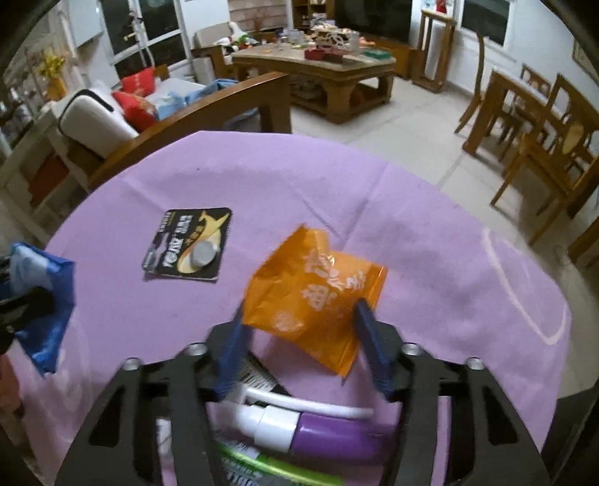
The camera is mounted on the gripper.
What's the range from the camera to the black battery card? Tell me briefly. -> 17.3 cm or so.
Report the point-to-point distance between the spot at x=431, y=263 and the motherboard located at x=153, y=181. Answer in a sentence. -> I can't see the motherboard here.
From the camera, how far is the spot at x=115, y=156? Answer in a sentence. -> The camera is 51.9 cm from the spot at x=115, y=156.
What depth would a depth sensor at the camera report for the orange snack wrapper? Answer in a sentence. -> I'd estimate 11.8 cm.
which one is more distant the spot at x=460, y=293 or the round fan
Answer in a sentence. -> This photo doesn't show any round fan.
